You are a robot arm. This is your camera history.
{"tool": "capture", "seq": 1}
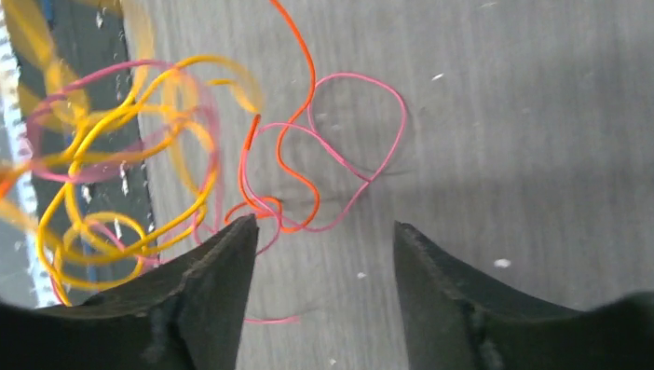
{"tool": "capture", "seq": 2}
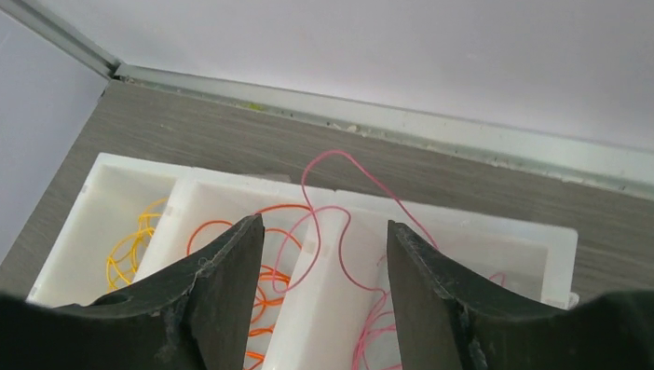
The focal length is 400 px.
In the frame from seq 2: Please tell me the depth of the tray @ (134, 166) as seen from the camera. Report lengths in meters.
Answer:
0.326
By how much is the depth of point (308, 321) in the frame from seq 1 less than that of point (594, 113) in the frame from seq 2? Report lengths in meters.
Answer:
0.032
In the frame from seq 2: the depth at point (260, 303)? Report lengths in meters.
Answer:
0.306
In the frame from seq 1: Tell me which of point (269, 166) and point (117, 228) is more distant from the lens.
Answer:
point (117, 228)
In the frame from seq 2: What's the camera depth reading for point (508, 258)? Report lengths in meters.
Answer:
0.197
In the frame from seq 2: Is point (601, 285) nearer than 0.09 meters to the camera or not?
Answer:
no
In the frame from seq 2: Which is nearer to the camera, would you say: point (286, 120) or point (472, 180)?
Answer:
point (472, 180)
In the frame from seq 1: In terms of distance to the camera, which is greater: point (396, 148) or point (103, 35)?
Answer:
point (103, 35)
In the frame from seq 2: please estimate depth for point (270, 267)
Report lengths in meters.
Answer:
0.312
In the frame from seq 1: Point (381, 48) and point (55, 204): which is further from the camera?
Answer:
point (55, 204)
